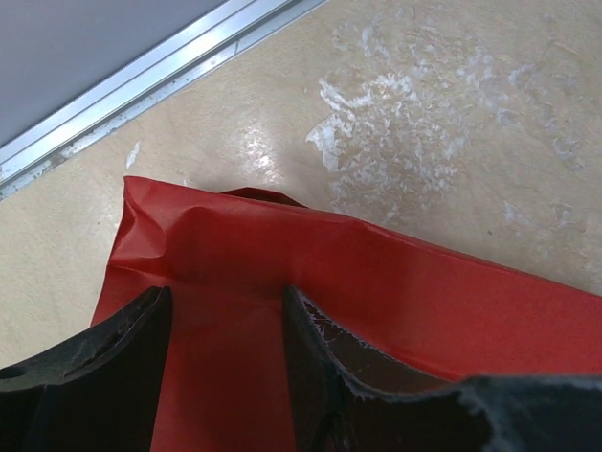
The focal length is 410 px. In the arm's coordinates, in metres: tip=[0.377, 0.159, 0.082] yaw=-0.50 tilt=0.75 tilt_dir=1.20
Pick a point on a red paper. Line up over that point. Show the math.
Red paper: at (464, 317)
Going straight down, the gripper lands at: (233, 281)
Gap right in the image ≈ 0.100 m
Gap up in the image ≈ -0.019 m
Image right, in the arm's axes = (cos(yaw), sin(yaw)) = (cos(-0.50), sin(-0.50)) = (0.878, -0.479)
Image up, in the arm's axes = (-sin(yaw), cos(yaw)) = (0.479, 0.878)
Move = gap right * image right + gap up * image up = 0.100 * (0.878, -0.479) + (-0.019) * (0.479, 0.878) = (0.079, -0.065) m
Goal = tip + move = (0.377, 0.159) + (0.079, -0.065) = (0.456, 0.094) m
Length of the move = sqrt(0.079^2 + (-0.065)^2) = 0.102 m
Already lined up (within 0.02 m)? 0.102 >= 0.02, so no
